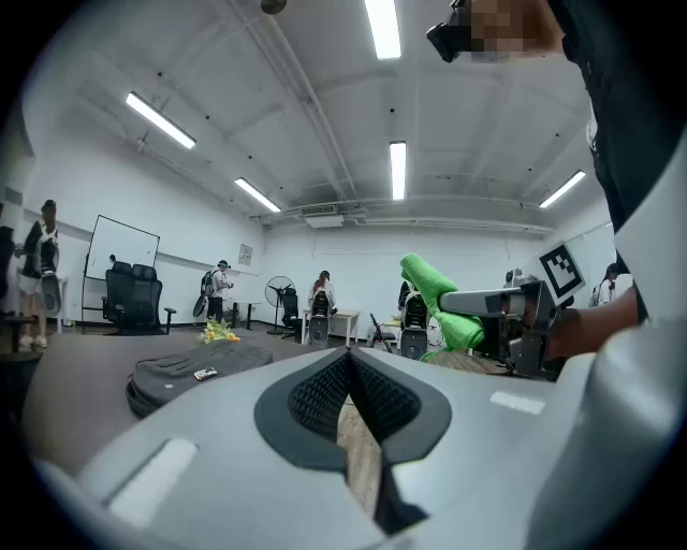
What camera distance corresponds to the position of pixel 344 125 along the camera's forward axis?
1916 mm

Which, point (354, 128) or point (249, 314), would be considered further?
point (249, 314)

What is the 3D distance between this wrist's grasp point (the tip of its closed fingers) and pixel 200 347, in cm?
69.5

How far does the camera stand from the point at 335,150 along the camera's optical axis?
2406 mm

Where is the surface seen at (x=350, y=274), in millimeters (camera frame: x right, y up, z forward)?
(156, -87, 3879)

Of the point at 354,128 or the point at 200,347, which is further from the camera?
the point at 354,128

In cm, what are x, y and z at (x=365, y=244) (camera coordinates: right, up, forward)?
(52.8, 65.1, 392.6)

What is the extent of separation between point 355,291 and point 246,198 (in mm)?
3510

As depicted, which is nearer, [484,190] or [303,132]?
[303,132]

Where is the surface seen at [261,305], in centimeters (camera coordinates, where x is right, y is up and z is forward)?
(-236.4, -99.9, 430.1)

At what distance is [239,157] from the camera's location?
7.490 ft

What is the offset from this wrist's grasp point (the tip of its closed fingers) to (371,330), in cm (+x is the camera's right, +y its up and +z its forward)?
(62.1, -128.8, 338.7)

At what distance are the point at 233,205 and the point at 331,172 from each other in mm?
2705

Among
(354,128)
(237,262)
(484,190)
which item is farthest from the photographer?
(237,262)

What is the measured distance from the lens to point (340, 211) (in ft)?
12.062

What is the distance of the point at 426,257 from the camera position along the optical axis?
11.463 feet

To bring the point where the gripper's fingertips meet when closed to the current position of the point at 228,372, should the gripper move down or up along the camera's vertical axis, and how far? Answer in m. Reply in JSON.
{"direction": "down", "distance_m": 0.265}

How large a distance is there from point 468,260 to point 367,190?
9.300ft

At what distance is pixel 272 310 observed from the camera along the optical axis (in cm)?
419.7

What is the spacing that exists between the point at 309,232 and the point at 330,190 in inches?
53.55

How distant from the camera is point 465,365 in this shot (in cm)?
203.5

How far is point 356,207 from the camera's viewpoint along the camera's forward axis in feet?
10.023

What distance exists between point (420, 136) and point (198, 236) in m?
4.560

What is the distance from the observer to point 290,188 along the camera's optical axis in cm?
334.9

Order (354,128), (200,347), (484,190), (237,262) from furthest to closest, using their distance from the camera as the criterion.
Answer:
1. (237,262)
2. (484,190)
3. (354,128)
4. (200,347)

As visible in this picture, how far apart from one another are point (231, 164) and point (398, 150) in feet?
9.689

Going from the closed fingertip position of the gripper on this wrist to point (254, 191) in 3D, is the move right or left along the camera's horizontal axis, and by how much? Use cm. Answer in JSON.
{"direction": "left", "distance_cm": 160.0}
